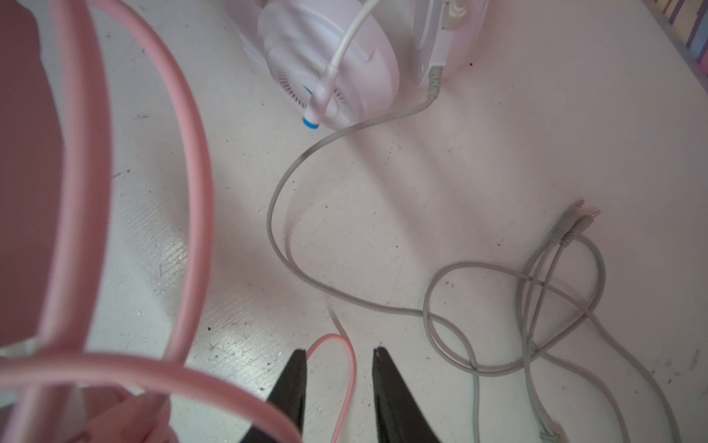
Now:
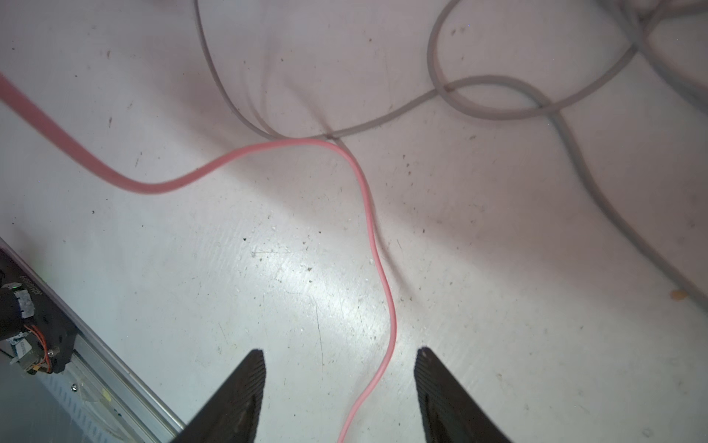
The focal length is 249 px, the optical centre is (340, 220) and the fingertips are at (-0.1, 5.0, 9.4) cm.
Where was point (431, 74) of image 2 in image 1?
[425, 300]
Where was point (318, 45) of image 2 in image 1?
[359, 219]
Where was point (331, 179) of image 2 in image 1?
[319, 325]
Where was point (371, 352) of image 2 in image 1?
out of view
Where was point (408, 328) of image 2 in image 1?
out of view
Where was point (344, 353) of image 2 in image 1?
out of view
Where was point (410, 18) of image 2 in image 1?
[428, 253]
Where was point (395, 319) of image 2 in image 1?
out of view
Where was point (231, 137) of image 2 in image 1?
[245, 231]
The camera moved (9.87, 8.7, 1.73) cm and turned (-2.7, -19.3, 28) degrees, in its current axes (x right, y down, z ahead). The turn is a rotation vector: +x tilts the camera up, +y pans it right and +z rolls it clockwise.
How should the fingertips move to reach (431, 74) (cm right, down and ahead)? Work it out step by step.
In image 1: (425, 300)
Lens distortion: small, but non-square pixels can throw off triangulation
Depth ~ 15.7 cm
Right of the camera ~ 5.8 cm
Down from the camera ~ -8.6 cm
From the fingertips = (right, down, depth) - fingertips = (5.8, -8.6, 15.7) - (-0.1, 5.0, 9.4) = (5.9, -13.6, 6.3) cm
Between the fingers? no
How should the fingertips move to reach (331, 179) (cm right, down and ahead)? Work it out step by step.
In image 1: (319, 325)
Lens distortion: small
Without the rotation = (319, 325) rotated by (2.7, 19.3, -28) degrees = (453, 295)
Shift in x = 453 - 331 = 122 px
Pixels from centre = 453 - 340 = 113 px
Depth = (focal length * move right - pixels from centre * move ahead) / shift = (249 * 9.87 - 113 * 1.73) / 122 = (2457.63 - 195.49) / 122 = 2262.14 / 122 = 18.5 cm
Right of the camera = (x - centre x) * depth / focal length = (331 - 340) * 18.5 / 249 = -0.7 cm
Down from the camera = (y - centre y) * depth / focal length = (179 - 220) * 18.5 / 249 = -3.0 cm
From the fingertips = (right, down, depth) - fingertips = (-0.7, -3.0, 18.5) - (-0.1, 5.0, 9.4) = (-0.6, -8.0, 9.1) cm
Between the fingers? no
